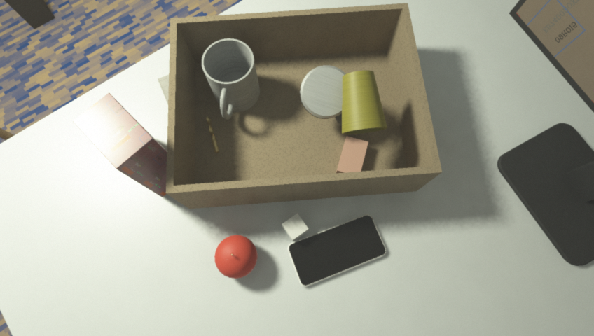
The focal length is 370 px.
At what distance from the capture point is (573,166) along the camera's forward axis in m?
0.651

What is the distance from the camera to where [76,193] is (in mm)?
646

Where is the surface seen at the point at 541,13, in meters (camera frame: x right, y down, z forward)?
(0.355, -0.224, 0.531)

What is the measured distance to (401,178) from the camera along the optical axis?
55.2 cm

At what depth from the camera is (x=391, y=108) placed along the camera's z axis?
69.1 cm

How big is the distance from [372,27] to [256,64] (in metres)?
0.228

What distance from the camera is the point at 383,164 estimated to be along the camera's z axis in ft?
2.162

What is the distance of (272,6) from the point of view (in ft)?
2.503

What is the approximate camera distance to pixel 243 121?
68.3cm

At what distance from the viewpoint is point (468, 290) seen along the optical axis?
599mm

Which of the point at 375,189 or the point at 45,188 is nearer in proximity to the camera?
the point at 375,189

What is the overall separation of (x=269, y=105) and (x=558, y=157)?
0.532 meters

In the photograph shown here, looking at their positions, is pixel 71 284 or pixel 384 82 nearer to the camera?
pixel 71 284

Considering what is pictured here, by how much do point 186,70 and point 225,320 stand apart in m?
0.431

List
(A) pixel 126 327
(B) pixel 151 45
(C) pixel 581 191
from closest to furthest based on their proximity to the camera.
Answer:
(A) pixel 126 327, (C) pixel 581 191, (B) pixel 151 45

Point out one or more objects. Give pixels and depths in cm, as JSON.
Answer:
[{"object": "mug", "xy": [231, 68], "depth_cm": 69.4}, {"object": "block", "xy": [352, 155], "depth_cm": 64.0}, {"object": "can", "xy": [323, 92], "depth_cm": 58.9}]

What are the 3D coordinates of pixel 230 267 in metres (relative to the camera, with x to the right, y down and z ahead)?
(-0.100, 0.151, 0.553)

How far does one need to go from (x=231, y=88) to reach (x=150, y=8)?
1.528 meters
